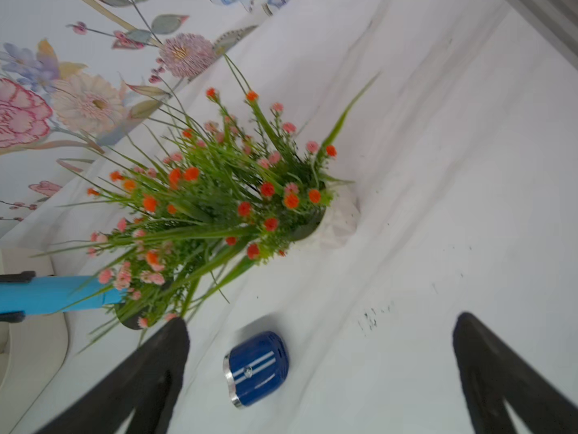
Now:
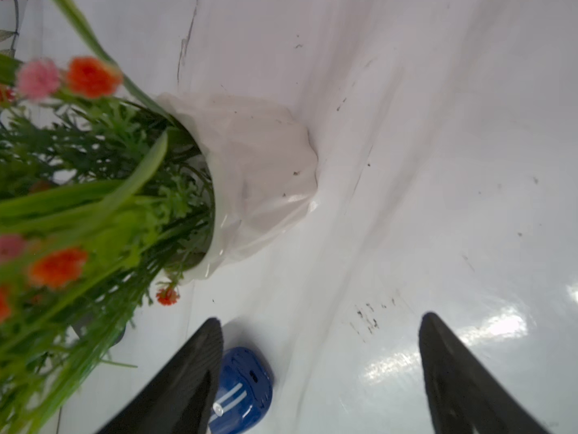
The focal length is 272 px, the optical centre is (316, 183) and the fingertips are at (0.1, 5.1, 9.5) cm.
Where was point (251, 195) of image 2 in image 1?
[337, 214]
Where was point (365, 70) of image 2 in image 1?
[394, 177]
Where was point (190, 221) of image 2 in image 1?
[311, 215]
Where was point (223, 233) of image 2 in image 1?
[324, 224]
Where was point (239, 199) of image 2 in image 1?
[333, 211]
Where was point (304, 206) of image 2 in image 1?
[347, 237]
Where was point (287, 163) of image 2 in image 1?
[350, 208]
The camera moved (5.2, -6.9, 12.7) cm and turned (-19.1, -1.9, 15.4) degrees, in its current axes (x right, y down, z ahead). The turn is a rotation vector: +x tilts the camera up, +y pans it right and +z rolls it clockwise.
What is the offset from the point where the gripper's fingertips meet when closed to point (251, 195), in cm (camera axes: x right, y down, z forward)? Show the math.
Match in image 1: (337, 214)
Lens distortion: small
Without the rotation = (337, 214) rotated by (19.1, 1.9, -15.4) degrees = (342, 115)
Shift in x = 342 - 251 = 91 px
Pixels from centre = 342 - 316 = 26 px
Depth = (focal length * move right - pixels from centre * move ahead) / shift = (272 * 5.2 - 26 * 12.7) / 91 = (1414.4 - 330.2) / 91 = 1084.2 / 91 = 11.9 cm
Right of the camera = (x - centre x) * depth / focal length = (251 - 316) * 11.9 / 272 = -2.8 cm
Down from the camera = (y - centre y) * depth / focal length = (195 - 183) * 11.9 / 272 = 0.5 cm
Offset = (right, down, depth) - fingertips = (-2.8, 0.5, 11.9) - (0.1, 5.1, 9.5) = (-2.9, -4.6, 2.4) cm
Would the fingertips close on that exact spot? no
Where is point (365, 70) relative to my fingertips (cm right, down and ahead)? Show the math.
Match in image 1: (394, 177)
Lens distortion: small
Without the rotation = (394, 177) rotated by (19.1, 1.9, -15.4) degrees = (393, 58)
Shift in x = 393 - 365 = 28 px
Pixels from centre = 393 - 316 = 77 px
Depth = (focal length * move right - pixels from centre * move ahead) / shift = (272 * 5.2 - 77 * 12.7) / 28 = (1414.4 - 977.9) / 28 = 436.5 / 28 = 15.6 cm
Right of the camera ~ 2.8 cm
Down from the camera ~ -6.0 cm
Offset = (right, down, depth) - fingertips = (2.8, -6.0, 15.6) - (0.1, 5.1, 9.5) = (2.7, -11.1, 6.1) cm
Would the fingertips close on that exact spot? no
